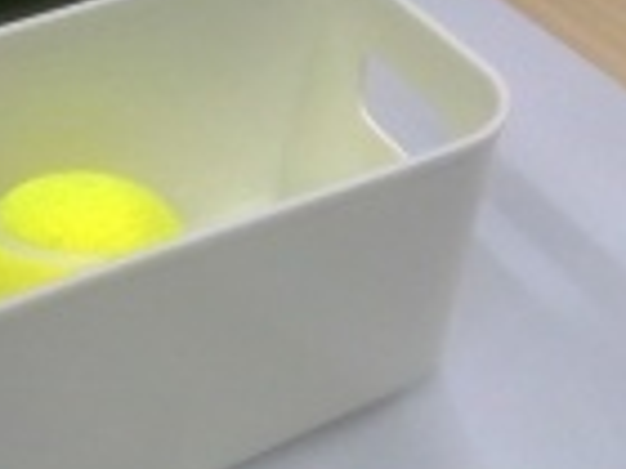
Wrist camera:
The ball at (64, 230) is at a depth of 23.7 cm.
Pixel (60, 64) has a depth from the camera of 25.4 cm.
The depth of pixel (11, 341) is 18.2 cm.
